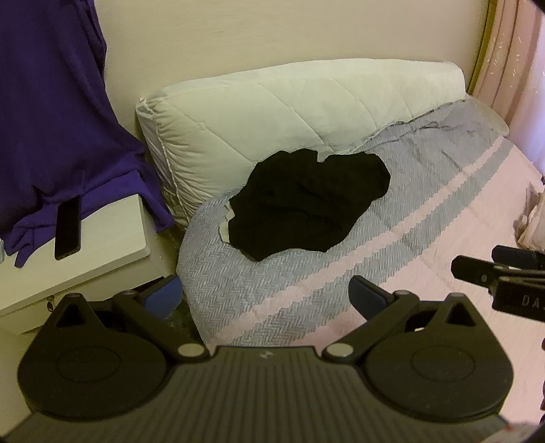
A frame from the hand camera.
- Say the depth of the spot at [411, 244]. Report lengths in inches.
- approx. 21.4 inches
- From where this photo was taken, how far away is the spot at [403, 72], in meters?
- approx. 0.711 meters
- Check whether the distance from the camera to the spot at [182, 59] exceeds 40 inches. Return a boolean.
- false
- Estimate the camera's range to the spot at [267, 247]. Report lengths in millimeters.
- approx. 535 millimeters
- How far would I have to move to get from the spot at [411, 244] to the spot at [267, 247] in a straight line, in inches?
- approx. 13.7 inches
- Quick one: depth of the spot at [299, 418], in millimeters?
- approx. 40 millimeters
